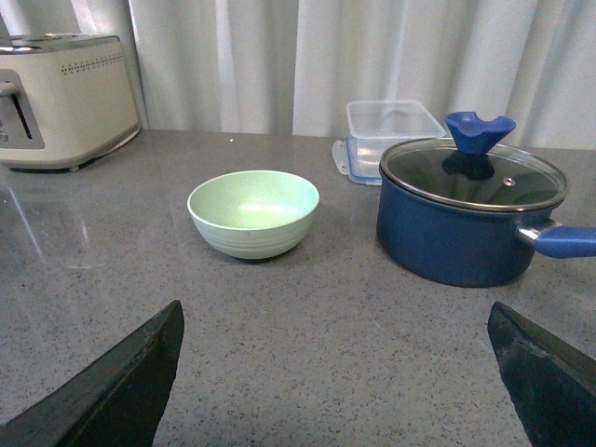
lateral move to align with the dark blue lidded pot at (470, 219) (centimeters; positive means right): +13.2
